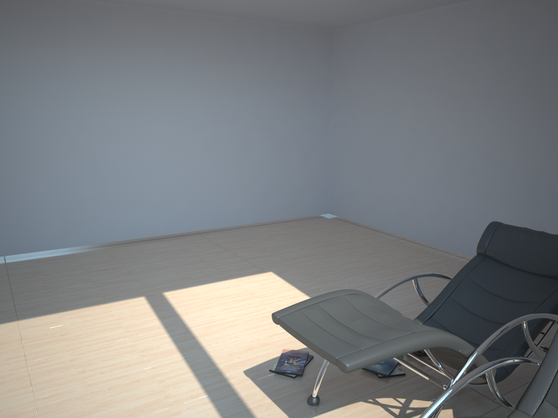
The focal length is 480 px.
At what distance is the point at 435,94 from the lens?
5922mm

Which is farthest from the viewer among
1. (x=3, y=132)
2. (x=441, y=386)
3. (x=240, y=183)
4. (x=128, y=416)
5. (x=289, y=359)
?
(x=240, y=183)

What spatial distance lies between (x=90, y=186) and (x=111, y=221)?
20.6 inches

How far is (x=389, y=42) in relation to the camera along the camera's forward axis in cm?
647

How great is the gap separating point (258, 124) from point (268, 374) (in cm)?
444

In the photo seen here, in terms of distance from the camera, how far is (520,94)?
5.00 meters

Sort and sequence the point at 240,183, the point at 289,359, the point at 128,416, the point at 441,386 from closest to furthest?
the point at 441,386 → the point at 128,416 → the point at 289,359 → the point at 240,183

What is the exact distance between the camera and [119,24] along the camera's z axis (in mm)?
5770

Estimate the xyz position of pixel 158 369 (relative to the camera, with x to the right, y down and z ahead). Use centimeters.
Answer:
(-81, 109, 327)

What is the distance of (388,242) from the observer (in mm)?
6446

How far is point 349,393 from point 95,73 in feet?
15.3

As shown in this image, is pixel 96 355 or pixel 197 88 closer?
pixel 96 355

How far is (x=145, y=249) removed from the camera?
604cm

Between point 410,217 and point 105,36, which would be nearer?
point 105,36

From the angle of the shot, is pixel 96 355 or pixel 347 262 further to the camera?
pixel 347 262

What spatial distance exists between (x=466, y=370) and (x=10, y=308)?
12.4 feet

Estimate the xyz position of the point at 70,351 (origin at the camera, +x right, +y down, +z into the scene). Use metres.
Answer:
(-1.51, 1.03, 3.49)

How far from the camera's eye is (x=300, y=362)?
332 cm

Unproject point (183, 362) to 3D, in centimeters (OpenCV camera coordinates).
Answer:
(-66, 107, 336)

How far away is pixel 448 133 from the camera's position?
581cm

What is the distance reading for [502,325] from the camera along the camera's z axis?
2.89 meters

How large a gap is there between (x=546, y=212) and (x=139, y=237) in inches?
188

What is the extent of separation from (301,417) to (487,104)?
13.4ft
